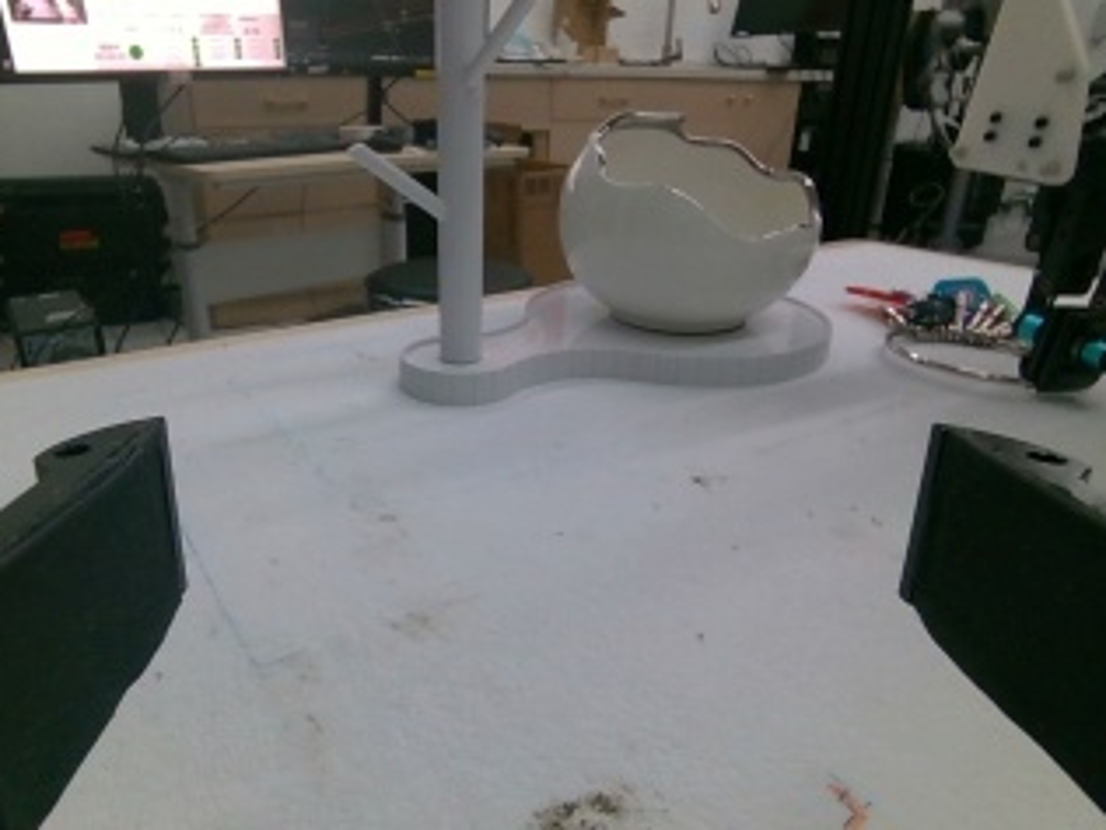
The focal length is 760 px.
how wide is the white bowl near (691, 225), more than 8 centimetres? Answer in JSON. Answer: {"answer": true}
